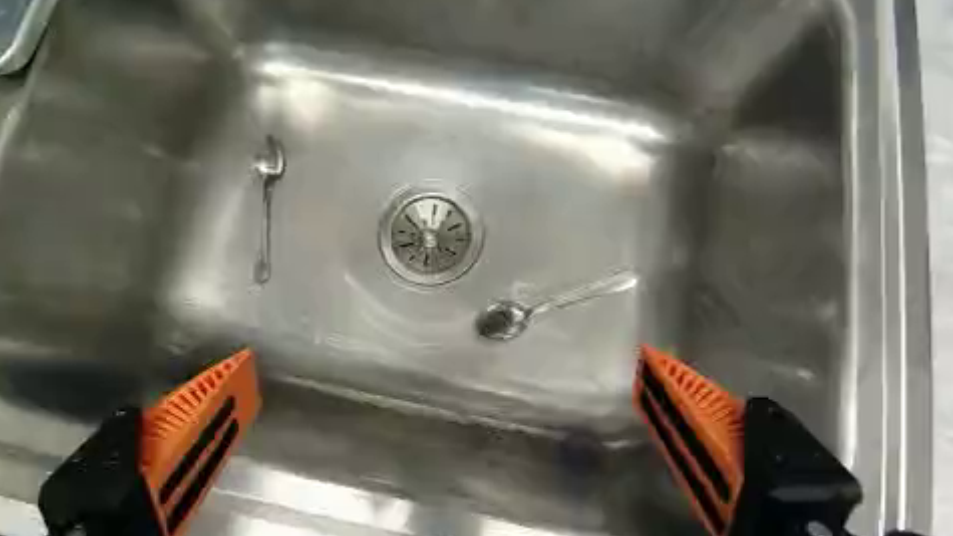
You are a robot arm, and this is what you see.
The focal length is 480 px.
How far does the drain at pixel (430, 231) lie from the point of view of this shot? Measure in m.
0.506 metres
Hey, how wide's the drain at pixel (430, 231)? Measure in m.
0.105 metres
